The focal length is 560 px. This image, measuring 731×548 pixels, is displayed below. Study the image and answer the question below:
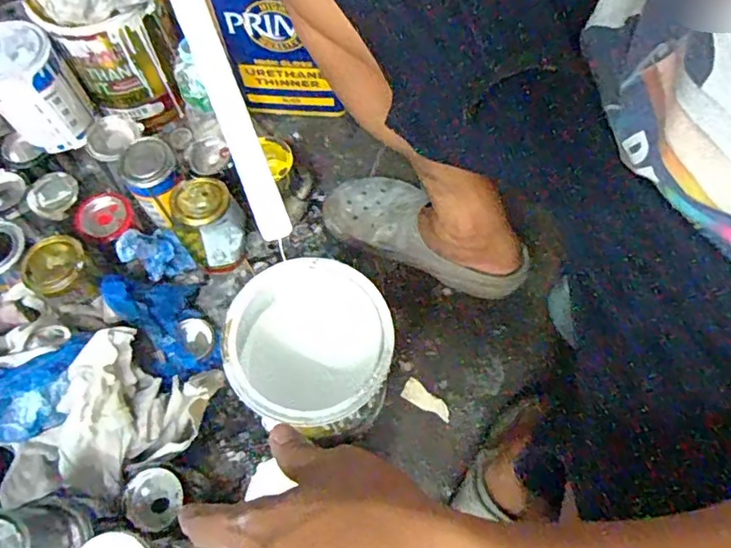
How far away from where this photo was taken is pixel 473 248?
0.68 meters

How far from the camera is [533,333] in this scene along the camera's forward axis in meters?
0.73

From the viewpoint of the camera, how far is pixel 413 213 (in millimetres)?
722

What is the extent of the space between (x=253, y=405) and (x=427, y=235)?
308mm

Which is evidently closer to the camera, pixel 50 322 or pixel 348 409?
pixel 348 409

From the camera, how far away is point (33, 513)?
518 mm

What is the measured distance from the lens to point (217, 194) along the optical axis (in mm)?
685

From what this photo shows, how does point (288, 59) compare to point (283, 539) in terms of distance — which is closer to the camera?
point (283, 539)

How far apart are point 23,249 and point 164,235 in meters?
0.17

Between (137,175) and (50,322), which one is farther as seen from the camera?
(137,175)

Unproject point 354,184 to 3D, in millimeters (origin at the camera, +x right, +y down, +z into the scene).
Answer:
(-15, -127, 787)

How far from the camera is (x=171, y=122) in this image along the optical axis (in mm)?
865

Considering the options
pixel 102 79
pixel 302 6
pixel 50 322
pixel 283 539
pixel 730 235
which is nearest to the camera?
pixel 283 539

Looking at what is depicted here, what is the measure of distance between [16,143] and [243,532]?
75.1 cm

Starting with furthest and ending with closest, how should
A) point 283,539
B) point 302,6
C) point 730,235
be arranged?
point 302,6
point 730,235
point 283,539

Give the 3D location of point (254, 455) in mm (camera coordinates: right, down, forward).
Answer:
(-137, 225, 690)

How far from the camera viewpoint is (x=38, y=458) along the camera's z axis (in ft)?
2.04

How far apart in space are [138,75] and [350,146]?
1.048 ft

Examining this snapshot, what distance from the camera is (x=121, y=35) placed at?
702 millimetres

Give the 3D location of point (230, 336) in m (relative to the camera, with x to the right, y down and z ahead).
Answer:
(-0.130, 0.061, 0.537)

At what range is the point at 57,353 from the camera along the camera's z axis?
0.59 meters

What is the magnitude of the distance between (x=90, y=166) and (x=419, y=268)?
1.693 feet

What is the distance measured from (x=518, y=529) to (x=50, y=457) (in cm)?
58.7
